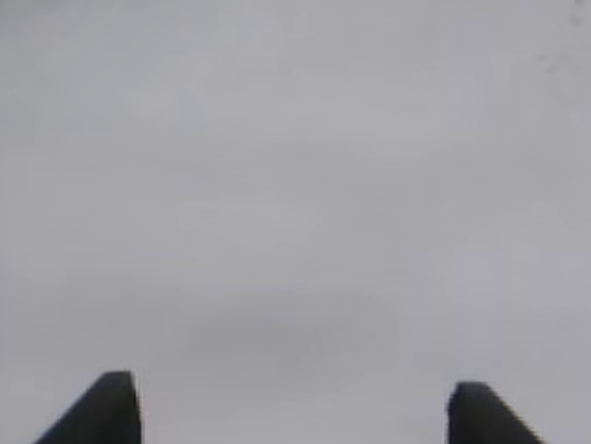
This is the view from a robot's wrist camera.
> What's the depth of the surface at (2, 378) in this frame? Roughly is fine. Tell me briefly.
The camera is 33 centimeters from the surface at (2, 378).
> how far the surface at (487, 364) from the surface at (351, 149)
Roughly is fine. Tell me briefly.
About 10 centimeters.
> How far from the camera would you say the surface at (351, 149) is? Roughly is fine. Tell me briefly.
Its depth is about 36 centimeters.
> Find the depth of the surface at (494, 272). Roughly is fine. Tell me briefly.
Approximately 34 centimeters.
